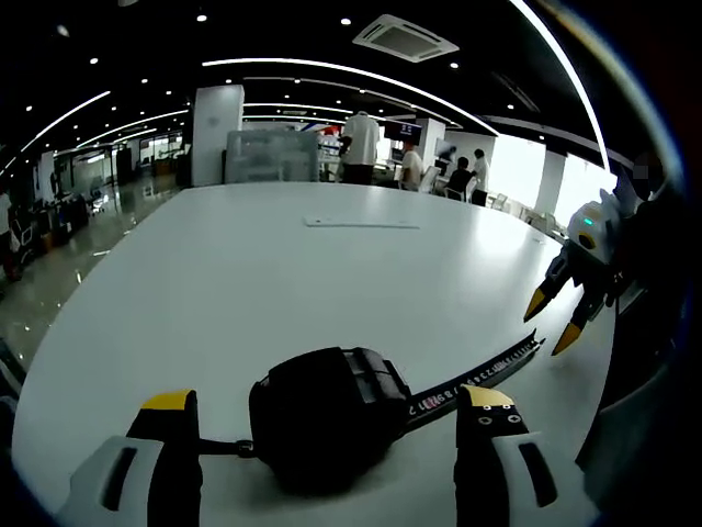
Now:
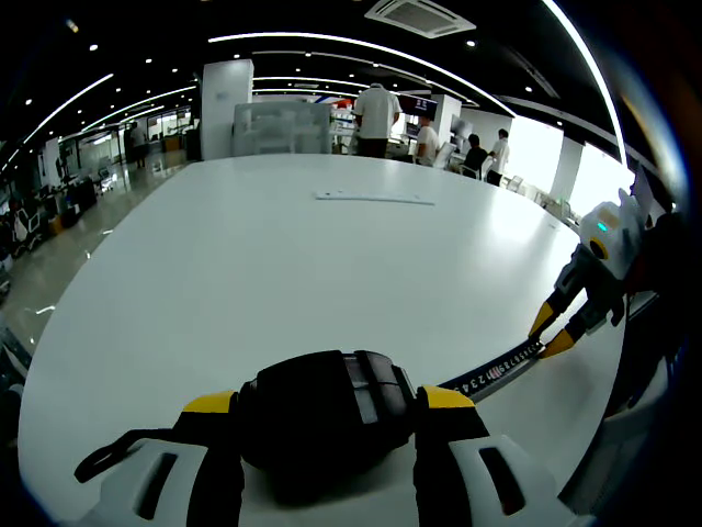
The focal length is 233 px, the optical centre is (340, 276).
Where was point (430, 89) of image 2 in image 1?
[415, 113]
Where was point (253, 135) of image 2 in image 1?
[243, 162]
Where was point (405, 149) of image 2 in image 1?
[390, 175]
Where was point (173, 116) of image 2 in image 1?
[165, 140]
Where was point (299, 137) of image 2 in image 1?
[287, 164]
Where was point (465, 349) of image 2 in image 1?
[456, 359]
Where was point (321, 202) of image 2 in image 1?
[311, 229]
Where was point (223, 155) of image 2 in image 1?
[213, 181]
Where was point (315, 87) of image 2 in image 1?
[303, 114]
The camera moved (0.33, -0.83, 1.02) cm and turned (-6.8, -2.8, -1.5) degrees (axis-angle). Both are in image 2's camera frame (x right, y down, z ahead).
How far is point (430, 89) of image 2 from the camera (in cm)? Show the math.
In image 1: (415, 113)
Lens distortion: too large to triangulate
Depth: about 397.5 cm
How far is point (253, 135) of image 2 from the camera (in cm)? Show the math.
In image 1: (243, 162)
Lens distortion: too large to triangulate
Depth: about 87.5 cm
